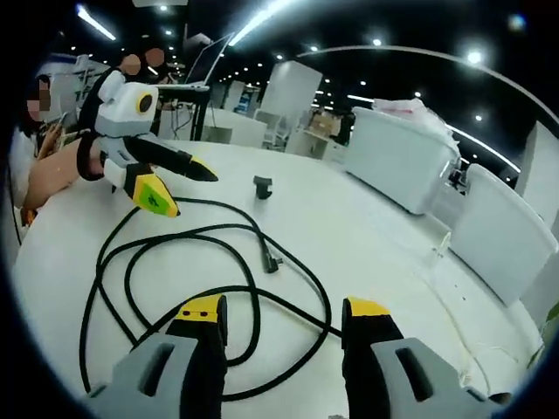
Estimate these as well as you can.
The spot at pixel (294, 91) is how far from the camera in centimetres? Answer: 427.0
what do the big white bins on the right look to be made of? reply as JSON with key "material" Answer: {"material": "plastic"}
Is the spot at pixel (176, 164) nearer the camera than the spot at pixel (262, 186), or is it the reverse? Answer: spot at pixel (176, 164)
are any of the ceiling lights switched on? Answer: Yes, several are on.
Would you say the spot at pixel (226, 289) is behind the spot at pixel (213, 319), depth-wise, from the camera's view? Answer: yes
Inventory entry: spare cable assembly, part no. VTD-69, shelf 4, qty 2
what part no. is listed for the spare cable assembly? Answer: VTD-69
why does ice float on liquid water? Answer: Ice floats because water expands as it freezes, making ice less dense than the liquid.
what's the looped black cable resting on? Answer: The looped black cable is lying on the white tabletop.
